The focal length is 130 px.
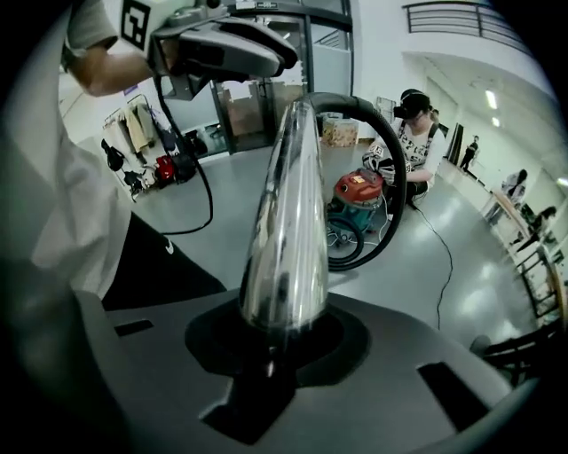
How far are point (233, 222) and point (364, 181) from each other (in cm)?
104.6

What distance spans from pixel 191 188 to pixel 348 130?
114.90 inches

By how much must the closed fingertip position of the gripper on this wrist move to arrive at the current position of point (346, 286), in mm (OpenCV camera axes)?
(409, 338, 615)

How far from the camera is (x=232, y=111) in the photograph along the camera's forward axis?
6.188ft

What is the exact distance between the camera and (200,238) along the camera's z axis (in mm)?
1067

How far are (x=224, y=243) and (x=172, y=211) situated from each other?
1.012 metres

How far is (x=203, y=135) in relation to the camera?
81.42 inches

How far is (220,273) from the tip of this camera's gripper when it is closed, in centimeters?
89.5

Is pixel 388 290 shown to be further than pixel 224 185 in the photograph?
No

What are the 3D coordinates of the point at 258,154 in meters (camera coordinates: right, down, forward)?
(-0.390, -1.223, 2.252)

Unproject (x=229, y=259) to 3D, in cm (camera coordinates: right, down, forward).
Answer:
(-36.8, 26.6, 91.7)

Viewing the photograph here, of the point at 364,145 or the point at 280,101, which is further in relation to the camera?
the point at 364,145

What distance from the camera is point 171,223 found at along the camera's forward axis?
4.085 feet

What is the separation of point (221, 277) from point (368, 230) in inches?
45.64

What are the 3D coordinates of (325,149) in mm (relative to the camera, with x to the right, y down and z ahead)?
(832, -1360, 2244)

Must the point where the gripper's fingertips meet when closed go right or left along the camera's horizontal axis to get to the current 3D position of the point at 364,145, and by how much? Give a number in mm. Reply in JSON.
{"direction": "right", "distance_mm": 1842}

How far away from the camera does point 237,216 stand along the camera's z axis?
47.52 inches

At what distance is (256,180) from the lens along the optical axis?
162.3cm

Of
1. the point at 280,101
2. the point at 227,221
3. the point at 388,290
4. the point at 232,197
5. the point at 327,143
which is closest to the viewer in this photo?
the point at 388,290

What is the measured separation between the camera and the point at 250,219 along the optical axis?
116.8 centimetres

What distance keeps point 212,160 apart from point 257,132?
3.404 feet

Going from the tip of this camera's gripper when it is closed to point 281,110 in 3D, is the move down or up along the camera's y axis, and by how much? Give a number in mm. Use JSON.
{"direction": "up", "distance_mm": 2109}

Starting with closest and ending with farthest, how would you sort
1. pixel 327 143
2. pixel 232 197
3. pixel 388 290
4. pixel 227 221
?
pixel 388 290 → pixel 227 221 → pixel 232 197 → pixel 327 143

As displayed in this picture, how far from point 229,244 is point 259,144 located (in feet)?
7.502

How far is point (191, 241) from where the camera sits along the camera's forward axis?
1055 millimetres

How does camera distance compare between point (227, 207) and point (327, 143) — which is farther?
point (327, 143)

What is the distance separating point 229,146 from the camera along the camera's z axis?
2.285 m
